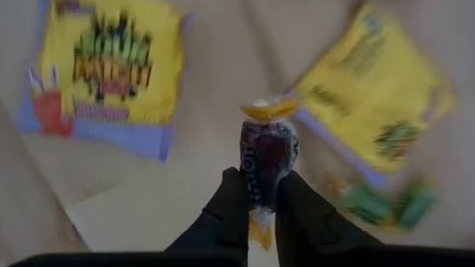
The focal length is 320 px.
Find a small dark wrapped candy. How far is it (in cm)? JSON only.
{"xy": [265, 156], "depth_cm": 9.5}
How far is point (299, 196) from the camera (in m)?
0.081
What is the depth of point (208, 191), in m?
0.181
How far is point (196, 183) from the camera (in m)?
0.180
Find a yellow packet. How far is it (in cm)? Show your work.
Location: (109, 62)
Edges: (39, 51), (179, 77)
Size in the image = √((179 - 39)² + (77 - 51)²) = 142 px
True size ≈ 6.6 cm
Depth = focal length · true size / size in the image = 320 · 6.6 / 142 = 14.9 cm
